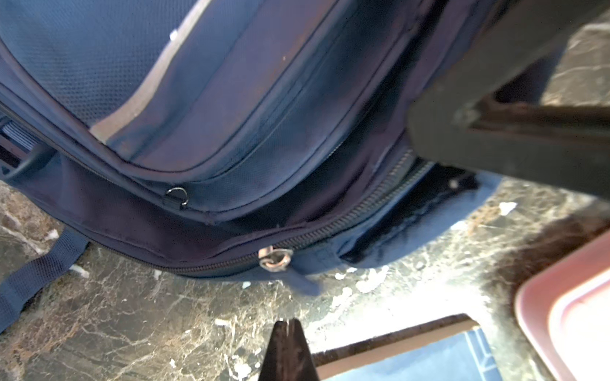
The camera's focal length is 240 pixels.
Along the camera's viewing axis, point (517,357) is 5.7 in out.
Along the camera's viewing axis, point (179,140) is 4.3 in out.
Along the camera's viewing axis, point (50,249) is 6.5 in out.
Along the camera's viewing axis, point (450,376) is 5.5 in out.
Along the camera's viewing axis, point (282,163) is 4.6 in out.
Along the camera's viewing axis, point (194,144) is 4.3 in out.
